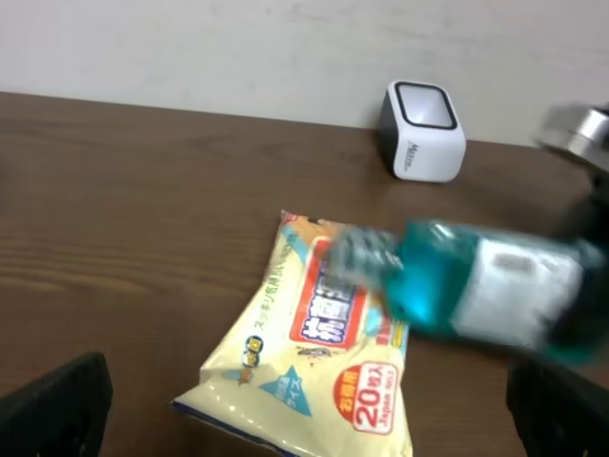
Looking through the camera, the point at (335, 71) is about 53.2 cm away.
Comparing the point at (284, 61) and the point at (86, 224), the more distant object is the point at (284, 61).
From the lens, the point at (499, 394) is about 27.8 cm away.
